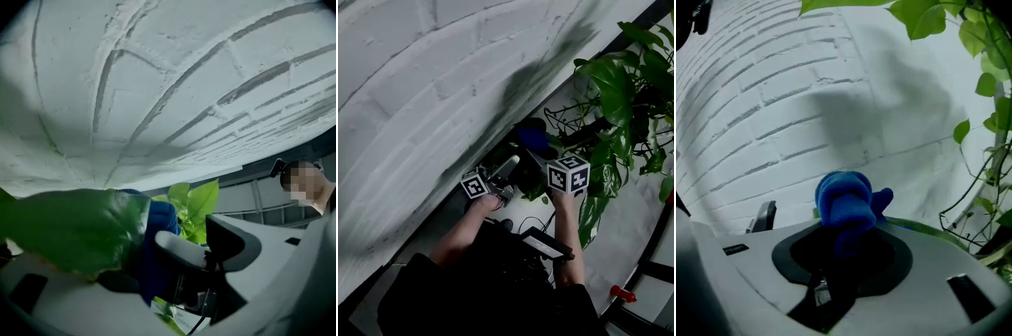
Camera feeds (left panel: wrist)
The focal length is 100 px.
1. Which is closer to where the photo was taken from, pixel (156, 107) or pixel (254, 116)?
pixel (156, 107)
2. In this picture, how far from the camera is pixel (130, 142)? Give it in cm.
18.4 cm
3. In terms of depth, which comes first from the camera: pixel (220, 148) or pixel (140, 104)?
pixel (140, 104)
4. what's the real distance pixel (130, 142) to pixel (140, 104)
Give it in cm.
9.2 cm
